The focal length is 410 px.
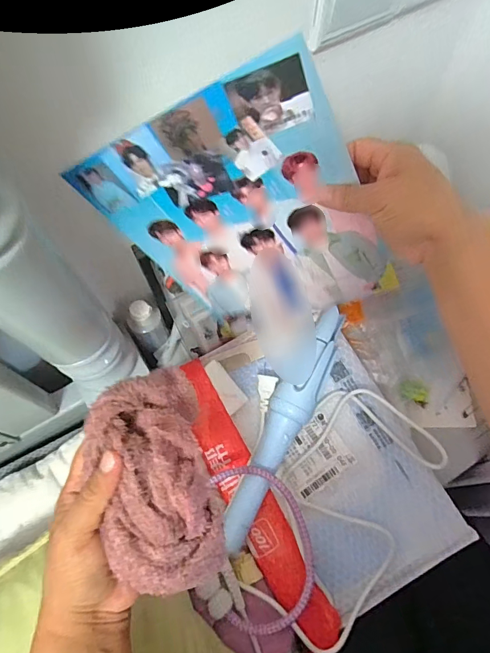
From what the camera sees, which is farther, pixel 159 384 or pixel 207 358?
pixel 207 358

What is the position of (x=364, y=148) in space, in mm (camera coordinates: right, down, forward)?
(96, -143, 332)

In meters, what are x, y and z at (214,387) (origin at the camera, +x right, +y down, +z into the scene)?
(-0.038, 0.076, 0.518)

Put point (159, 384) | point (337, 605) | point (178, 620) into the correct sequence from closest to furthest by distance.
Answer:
point (159, 384), point (178, 620), point (337, 605)

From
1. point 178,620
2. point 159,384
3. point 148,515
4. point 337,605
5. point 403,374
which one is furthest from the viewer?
point 403,374

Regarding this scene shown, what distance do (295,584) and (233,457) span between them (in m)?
0.151

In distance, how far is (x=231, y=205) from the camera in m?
0.354

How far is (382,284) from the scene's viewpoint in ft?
1.821

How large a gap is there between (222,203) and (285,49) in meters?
0.125

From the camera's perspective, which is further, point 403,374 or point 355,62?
point 403,374

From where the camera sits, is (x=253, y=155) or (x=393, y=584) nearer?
(x=253, y=155)

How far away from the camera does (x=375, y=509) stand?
476mm

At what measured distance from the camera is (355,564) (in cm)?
46.8

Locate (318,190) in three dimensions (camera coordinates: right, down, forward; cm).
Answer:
(6.0, -11.2, 33.7)

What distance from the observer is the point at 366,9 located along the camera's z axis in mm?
350

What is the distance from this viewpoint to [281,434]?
1.564 ft

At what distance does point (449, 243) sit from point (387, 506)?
32.4 cm

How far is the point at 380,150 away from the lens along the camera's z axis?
12.88 inches

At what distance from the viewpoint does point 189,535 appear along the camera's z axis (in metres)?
0.281

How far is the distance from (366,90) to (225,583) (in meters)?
0.590

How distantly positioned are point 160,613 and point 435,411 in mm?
409

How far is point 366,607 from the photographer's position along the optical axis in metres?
0.466

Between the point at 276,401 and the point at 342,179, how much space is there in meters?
0.263
